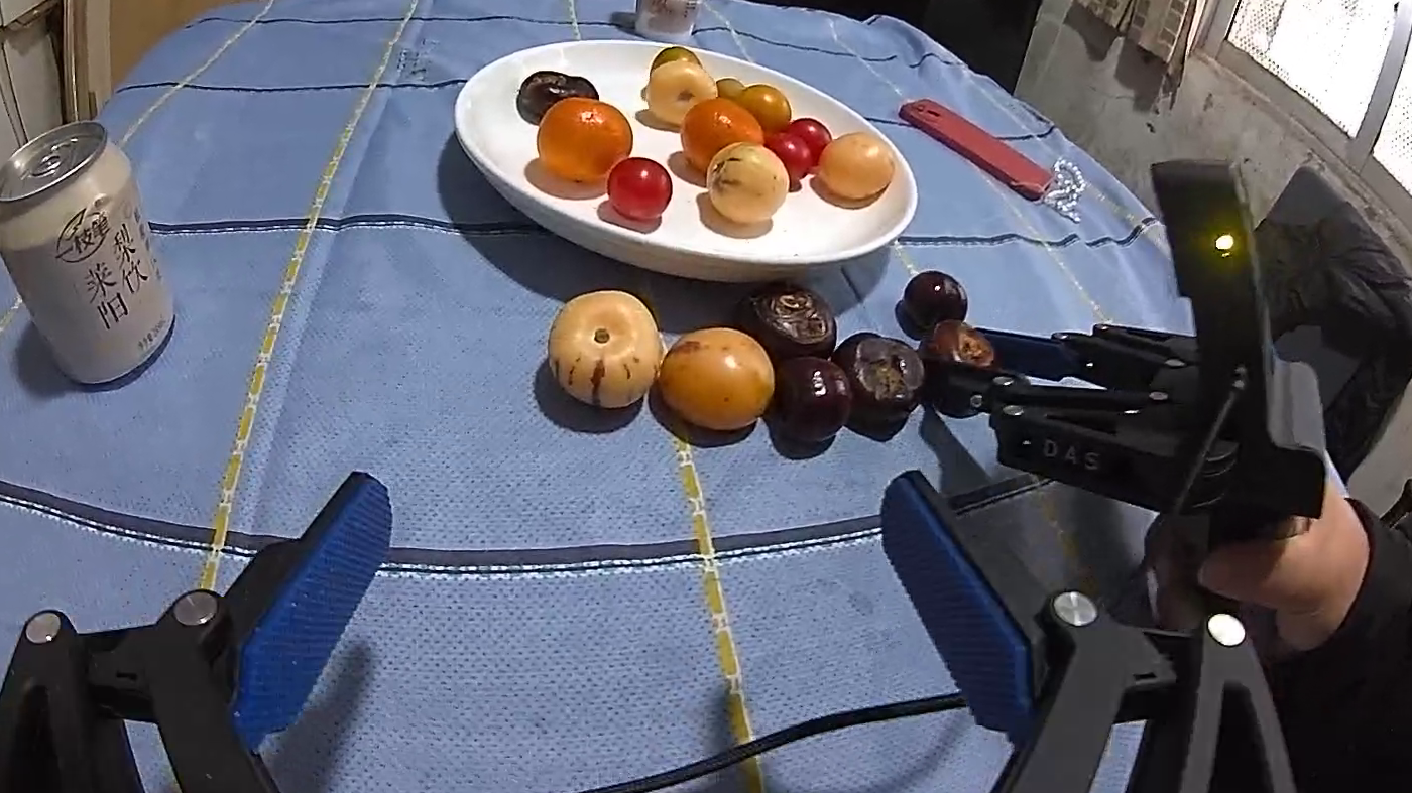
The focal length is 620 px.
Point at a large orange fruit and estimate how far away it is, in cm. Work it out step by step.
Pixel: (584, 138)
Opposite edges: (537, 139), (632, 139)
Size in pixels = 632 − 537 = 95 px
Real size ≈ 4.6 cm
Distance from the camera = focal length × real size / size in pixels = 620 × 4.6 / 95 = 30.0 cm
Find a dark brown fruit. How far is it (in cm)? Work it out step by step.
Pixel: (792, 320)
Opposite edges: (735, 326), (833, 316)
Size in pixels = √((833 − 735)² + (326 − 316)²) = 99 px
Real size ≈ 4.1 cm
Distance from the camera = focal length × real size / size in pixels = 620 × 4.1 / 99 = 25.7 cm
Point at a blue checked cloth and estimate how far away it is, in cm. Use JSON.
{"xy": [534, 643], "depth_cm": 15.7}
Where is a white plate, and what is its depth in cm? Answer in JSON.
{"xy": [808, 234], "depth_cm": 31.4}
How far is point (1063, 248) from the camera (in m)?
0.383
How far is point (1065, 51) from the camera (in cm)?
137.9
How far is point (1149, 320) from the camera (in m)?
0.332
